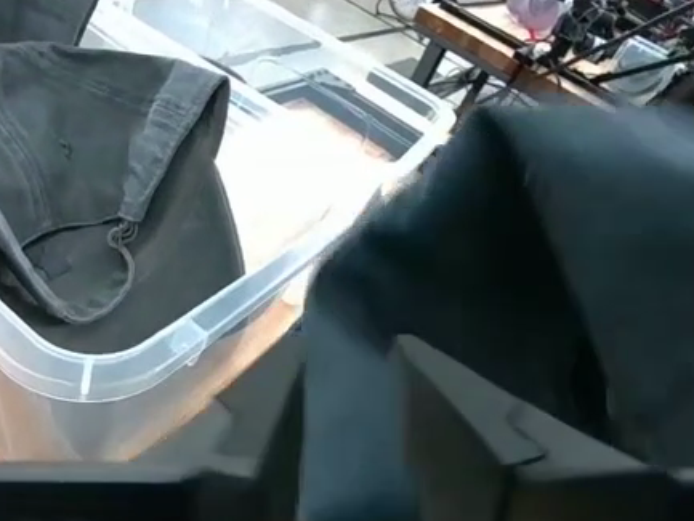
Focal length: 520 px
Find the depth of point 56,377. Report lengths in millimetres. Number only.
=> 144
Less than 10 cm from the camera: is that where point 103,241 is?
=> No
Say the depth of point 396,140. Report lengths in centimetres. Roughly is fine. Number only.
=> 73
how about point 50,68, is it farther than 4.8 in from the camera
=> Yes
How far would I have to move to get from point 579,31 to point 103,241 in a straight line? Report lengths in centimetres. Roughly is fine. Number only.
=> 159
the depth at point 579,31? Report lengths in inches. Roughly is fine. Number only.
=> 60
